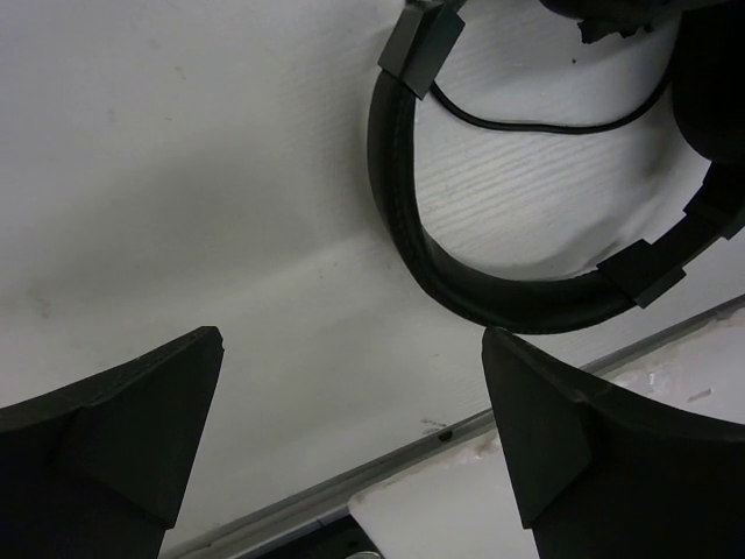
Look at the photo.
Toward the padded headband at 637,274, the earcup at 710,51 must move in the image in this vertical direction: down.
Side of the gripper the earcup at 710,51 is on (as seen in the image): right
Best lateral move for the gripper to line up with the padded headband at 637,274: right.
